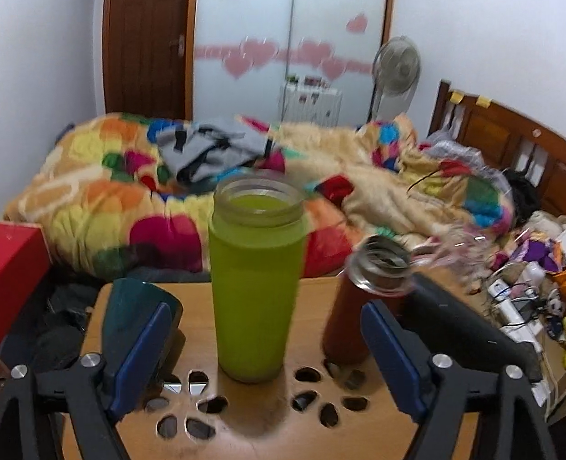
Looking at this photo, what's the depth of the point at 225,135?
About 77.4 cm from the camera.
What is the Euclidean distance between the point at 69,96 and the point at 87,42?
Just about 61.6 cm.
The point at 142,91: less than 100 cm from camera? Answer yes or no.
no
